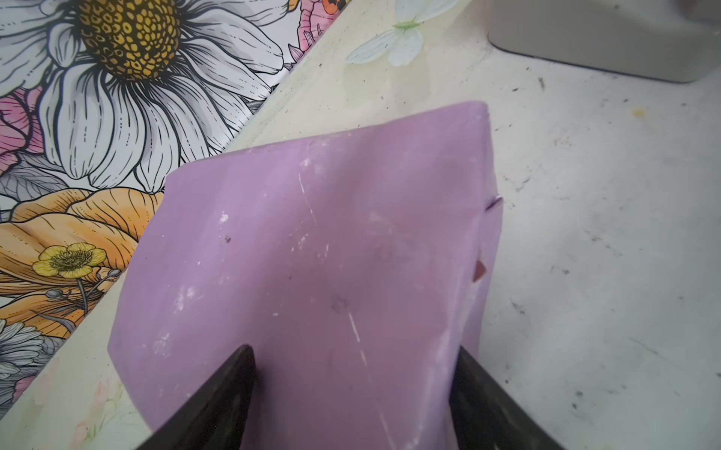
Query: After a quarter turn to the right, which edge would the dispenser be closer to, the top or bottom? Format: JSON
Result: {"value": "bottom"}
Query: The dispenser should sit in the middle of the final image. Trimming is not allowed, only adding canvas: which side, right or left? Format: JSON
Result: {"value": "right"}
